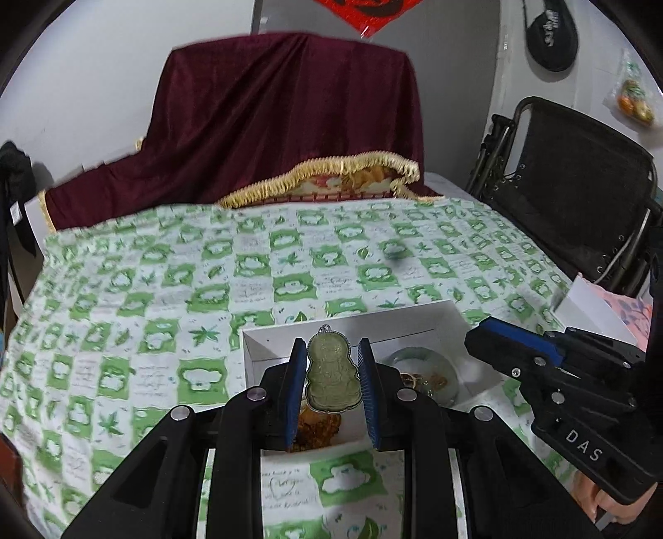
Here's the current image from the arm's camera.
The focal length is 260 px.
**Tell me if the point at (427, 353) is beyond 0.5 m from the camera.**
no

**Which is further off, the point at (272, 489) or the point at (448, 213)?**
point at (448, 213)

**How far is the point at (515, 191) from me, looking through this camera, in m?**
0.571

**Let me know the depth of the point at (407, 398). I need it in m.**
0.075

**What is the distance between the camera and the point at (175, 194), in m?**
0.324

